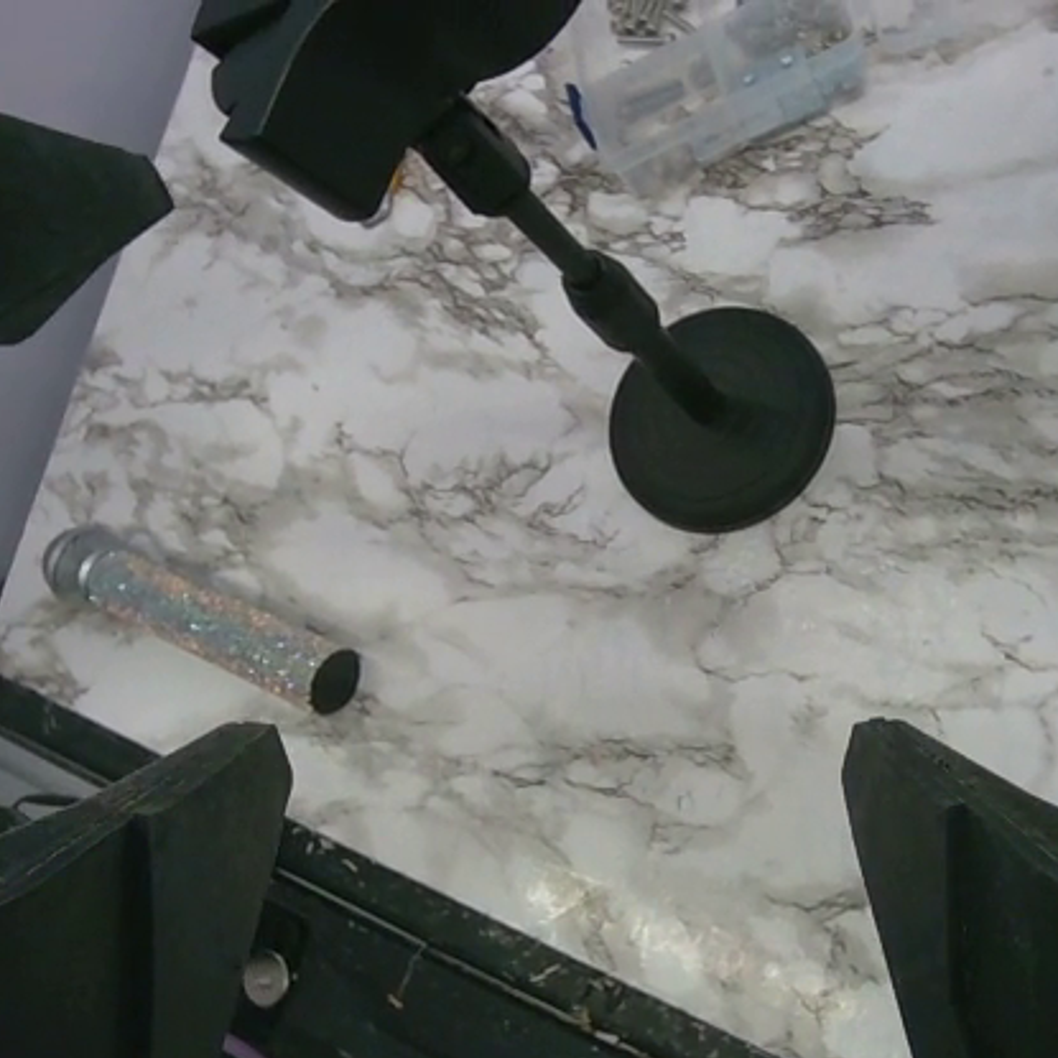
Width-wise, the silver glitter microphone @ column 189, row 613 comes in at 4cm.
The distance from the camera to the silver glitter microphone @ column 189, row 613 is 56cm.
